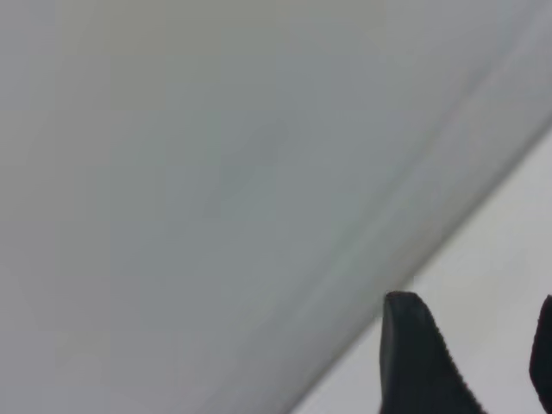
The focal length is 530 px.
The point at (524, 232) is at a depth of four hundred thirty-three millimetres.
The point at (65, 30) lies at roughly three hundred fifteen millimetres from the camera.
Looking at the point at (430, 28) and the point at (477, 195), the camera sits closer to the point at (430, 28).
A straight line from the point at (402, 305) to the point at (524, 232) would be three hundred fifty-eight millimetres long.
